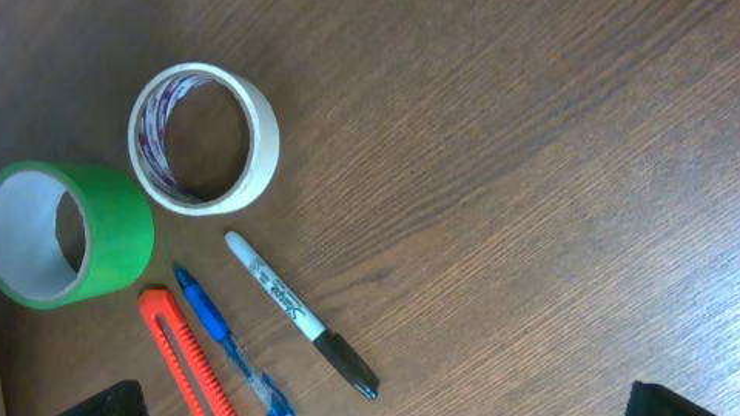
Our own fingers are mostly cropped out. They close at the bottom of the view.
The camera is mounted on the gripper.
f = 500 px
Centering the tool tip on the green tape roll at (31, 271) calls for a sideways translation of 24 cm to the left.
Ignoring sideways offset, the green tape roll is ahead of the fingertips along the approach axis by 21 cm.
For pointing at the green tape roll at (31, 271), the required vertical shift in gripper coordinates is down.
